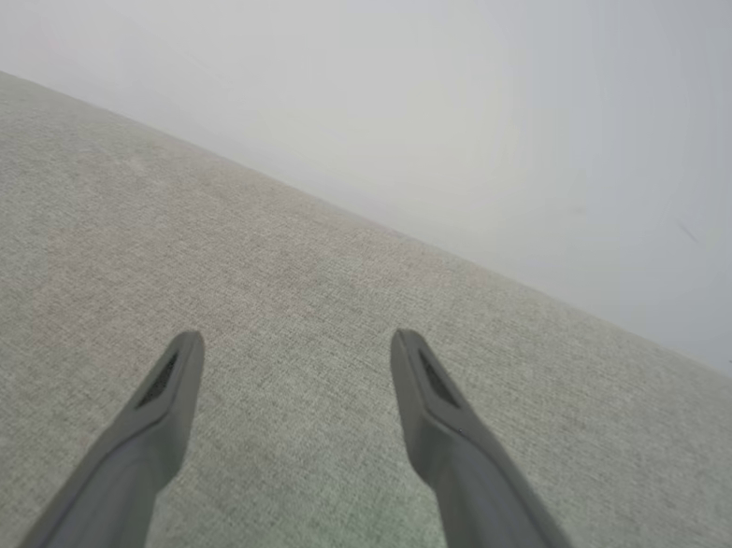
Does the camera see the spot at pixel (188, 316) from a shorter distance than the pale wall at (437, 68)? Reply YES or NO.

YES.

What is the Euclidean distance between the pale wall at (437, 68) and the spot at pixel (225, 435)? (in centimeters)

36.7

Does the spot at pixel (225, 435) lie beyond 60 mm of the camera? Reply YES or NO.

YES.

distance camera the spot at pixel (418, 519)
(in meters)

0.140

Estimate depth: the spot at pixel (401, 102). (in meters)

0.436

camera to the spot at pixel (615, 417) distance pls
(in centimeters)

20.6

